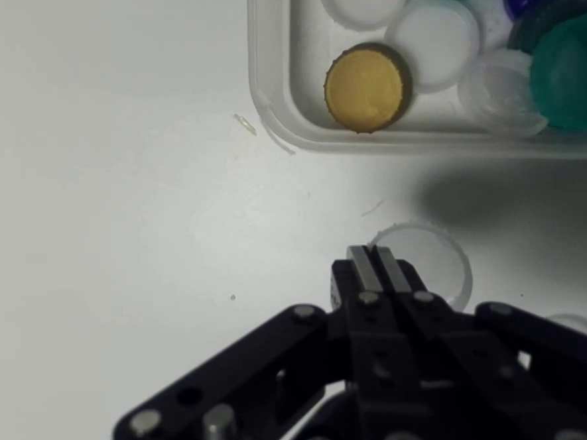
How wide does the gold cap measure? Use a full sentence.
The gold cap has a width of 4 cm.
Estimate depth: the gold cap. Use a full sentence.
The picture puts the gold cap at a depth of 20 cm.
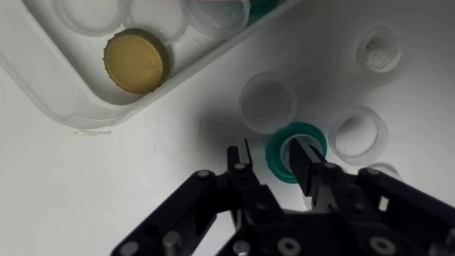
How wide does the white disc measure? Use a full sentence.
The white disc has a width of 4 cm.
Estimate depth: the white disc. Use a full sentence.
The picture puts the white disc at a depth of 18 cm.
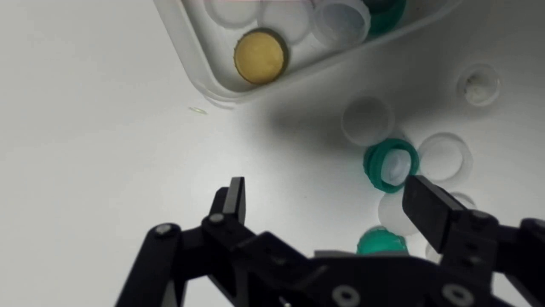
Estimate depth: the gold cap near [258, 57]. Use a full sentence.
The picture puts the gold cap near [258, 57] at a depth of 21 cm.
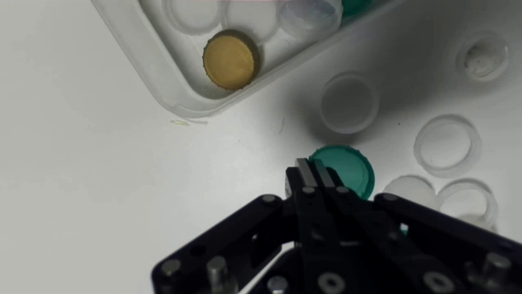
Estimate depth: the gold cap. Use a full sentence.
The picture puts the gold cap at a depth of 19 cm.
